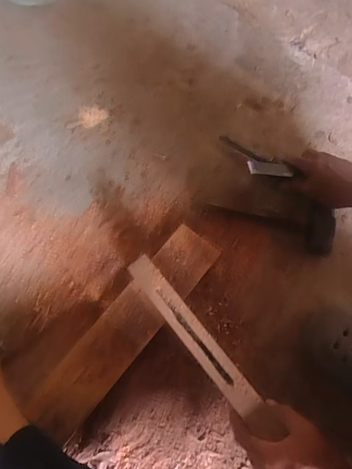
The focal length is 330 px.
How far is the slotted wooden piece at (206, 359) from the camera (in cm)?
40.7
